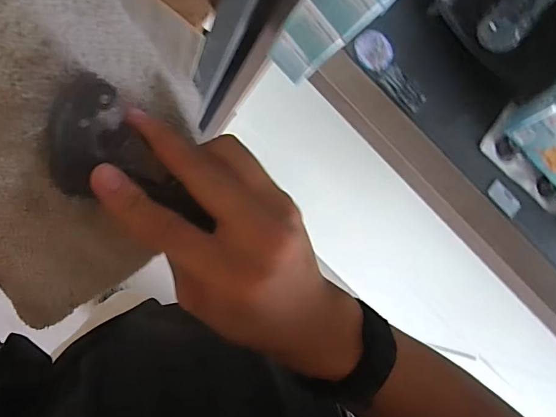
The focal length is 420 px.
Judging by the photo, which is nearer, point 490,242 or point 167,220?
point 167,220

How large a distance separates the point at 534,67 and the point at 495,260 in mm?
345

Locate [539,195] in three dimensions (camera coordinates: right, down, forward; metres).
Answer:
(0.442, -0.019, 0.842)

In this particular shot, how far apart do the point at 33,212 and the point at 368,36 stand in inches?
26.79

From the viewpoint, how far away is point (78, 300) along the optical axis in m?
0.21

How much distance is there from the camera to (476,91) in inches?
31.50

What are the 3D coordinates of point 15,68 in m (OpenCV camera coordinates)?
(-0.113, -0.060, 0.164)

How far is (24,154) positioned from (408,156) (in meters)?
0.70

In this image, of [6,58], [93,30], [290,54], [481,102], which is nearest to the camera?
[6,58]

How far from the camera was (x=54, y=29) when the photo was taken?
17.3 cm

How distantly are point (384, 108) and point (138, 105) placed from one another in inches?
24.22

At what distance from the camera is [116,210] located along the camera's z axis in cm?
17.9

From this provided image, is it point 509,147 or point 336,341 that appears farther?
point 509,147

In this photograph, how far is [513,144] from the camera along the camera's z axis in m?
0.80

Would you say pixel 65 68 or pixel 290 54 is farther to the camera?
pixel 290 54

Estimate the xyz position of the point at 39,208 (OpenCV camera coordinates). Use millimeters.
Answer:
(-116, 0, 184)

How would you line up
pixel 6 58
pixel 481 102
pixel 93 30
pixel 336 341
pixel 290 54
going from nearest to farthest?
pixel 6 58 < pixel 93 30 < pixel 336 341 < pixel 290 54 < pixel 481 102

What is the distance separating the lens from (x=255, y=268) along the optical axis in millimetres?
187

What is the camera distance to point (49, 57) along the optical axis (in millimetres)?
173

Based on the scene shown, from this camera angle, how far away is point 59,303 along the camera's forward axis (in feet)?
0.68

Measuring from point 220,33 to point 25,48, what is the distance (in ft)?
1.91

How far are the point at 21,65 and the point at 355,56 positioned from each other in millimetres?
658

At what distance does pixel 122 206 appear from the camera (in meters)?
0.18
